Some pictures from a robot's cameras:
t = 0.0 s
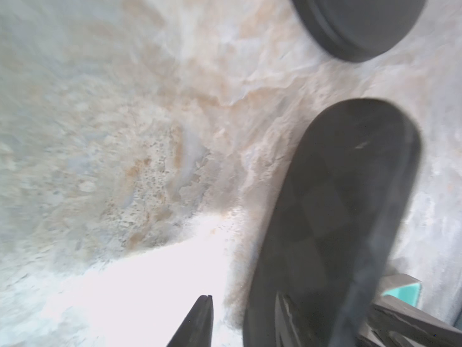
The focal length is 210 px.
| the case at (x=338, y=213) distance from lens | 96 millimeters. |
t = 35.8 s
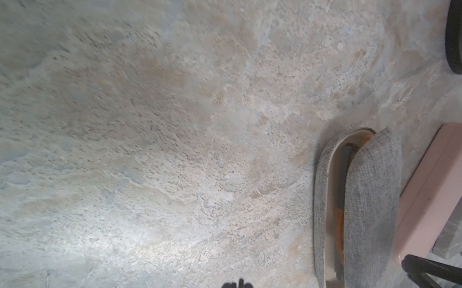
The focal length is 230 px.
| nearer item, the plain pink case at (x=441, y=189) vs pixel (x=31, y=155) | Pixel (x=31, y=155). |
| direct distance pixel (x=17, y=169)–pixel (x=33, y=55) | 45 millimeters. |
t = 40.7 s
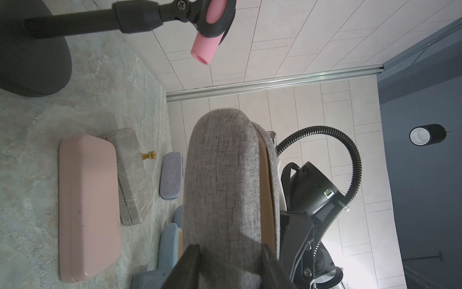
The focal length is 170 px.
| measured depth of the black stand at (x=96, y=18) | 169 millimeters. |
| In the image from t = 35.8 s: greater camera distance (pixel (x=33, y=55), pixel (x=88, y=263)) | Pixel (x=88, y=263). |
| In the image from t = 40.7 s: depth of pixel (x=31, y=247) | 155 millimeters. |
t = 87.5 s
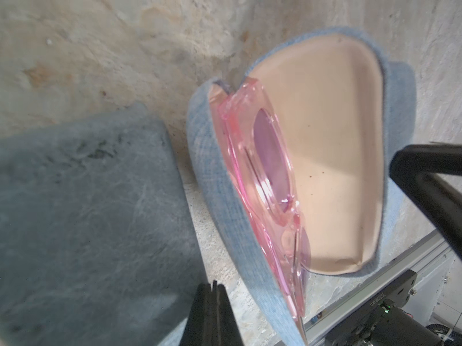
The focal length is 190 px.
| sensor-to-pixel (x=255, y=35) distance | 101 millimeters. |
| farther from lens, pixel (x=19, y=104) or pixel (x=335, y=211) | Pixel (x=335, y=211). |
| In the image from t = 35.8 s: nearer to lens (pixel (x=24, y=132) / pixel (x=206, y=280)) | Pixel (x=24, y=132). |
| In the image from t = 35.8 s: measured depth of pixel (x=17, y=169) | 101 millimeters. |
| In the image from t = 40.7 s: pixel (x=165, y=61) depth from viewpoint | 511 millimeters. |
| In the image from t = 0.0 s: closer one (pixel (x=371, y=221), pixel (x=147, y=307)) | Pixel (x=371, y=221). |
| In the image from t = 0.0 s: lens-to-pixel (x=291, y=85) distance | 121 millimeters. |
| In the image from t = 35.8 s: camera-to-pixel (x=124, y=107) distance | 113 millimeters. |
